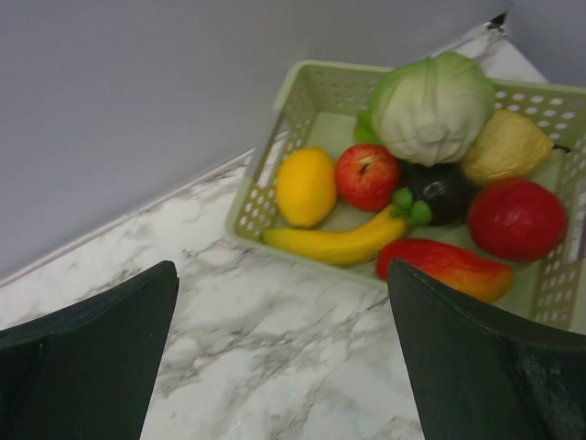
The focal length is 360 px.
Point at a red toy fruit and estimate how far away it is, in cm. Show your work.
Pixel: (517, 220)
Opposite edges: (499, 256), (535, 183)
Apparent size = √((535 - 499)² + (256 - 183)²) = 81 px
Actual size ≈ 6.6 cm
Depth = focal length × actual size / apparent size = 360 × 6.6 / 81 = 29.3 cm
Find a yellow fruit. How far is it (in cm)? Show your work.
Pixel: (306, 183)
Opposite edges: (306, 148), (306, 226)
Apparent size = 226 - 148 = 78 px
Actual size ≈ 8.2 cm
Depth = focal length × actual size / apparent size = 360 × 8.2 / 78 = 37.8 cm
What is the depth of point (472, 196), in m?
0.321
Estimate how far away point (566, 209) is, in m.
0.305
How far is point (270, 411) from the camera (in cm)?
35.6
